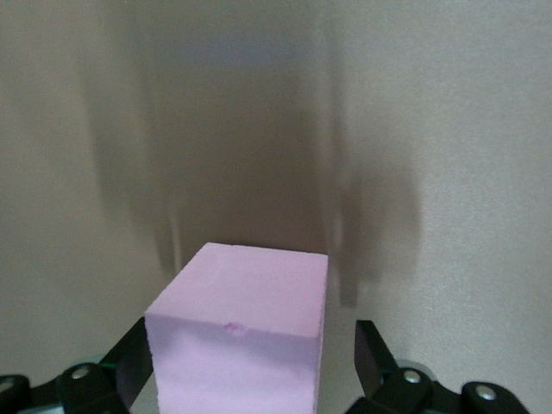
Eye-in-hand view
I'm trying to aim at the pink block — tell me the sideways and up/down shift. left: 0.4 centimeters and up: 2.9 centimeters
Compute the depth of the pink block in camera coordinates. 10.9 centimeters
